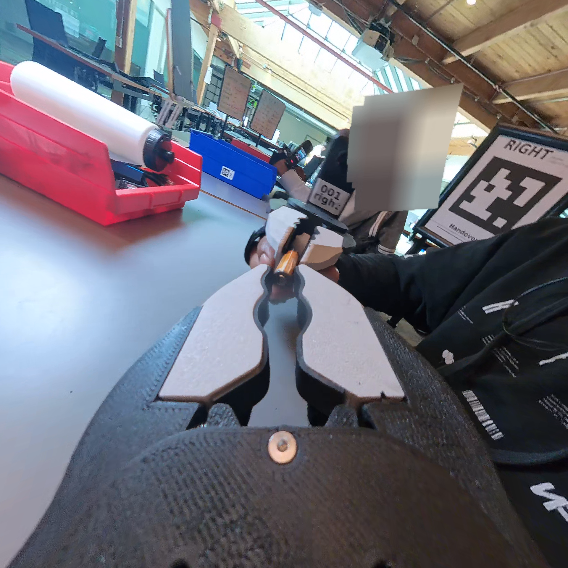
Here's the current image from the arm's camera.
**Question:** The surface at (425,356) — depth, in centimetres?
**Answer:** Its depth is about 31.8 cm.

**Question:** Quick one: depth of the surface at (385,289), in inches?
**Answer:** The surface at (385,289) sits about 16.7 in away.

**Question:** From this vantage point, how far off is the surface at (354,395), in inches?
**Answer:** I'd say 2.5 in.

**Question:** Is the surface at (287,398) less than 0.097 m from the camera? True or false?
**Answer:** False.

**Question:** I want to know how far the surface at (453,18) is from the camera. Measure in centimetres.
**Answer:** Maybe 345.8 cm.

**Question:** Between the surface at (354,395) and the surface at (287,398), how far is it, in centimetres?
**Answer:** Somewhere around 17.4 cm.

